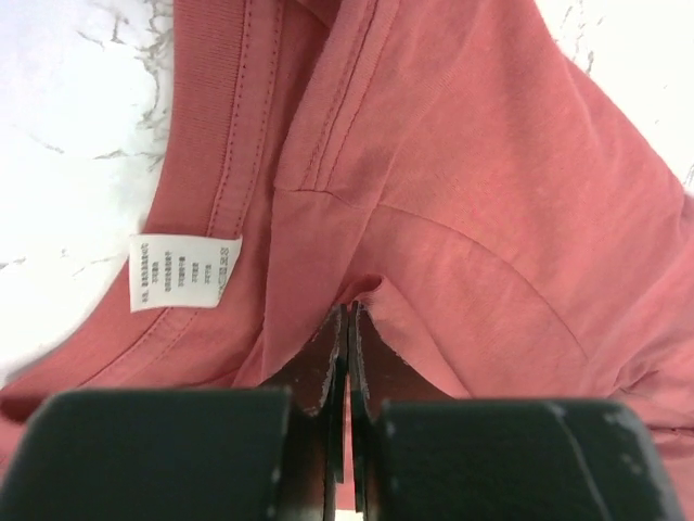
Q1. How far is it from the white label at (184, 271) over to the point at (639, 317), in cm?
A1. approximately 22.6 centimetres

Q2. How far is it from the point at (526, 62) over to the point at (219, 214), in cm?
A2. approximately 11.6 centimetres

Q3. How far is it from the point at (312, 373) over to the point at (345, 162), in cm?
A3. approximately 7.7 centimetres

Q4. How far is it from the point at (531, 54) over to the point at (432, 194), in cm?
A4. approximately 5.7 centimetres

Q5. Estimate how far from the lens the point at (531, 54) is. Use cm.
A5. approximately 14.3 centimetres

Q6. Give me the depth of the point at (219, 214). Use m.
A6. approximately 0.139 metres

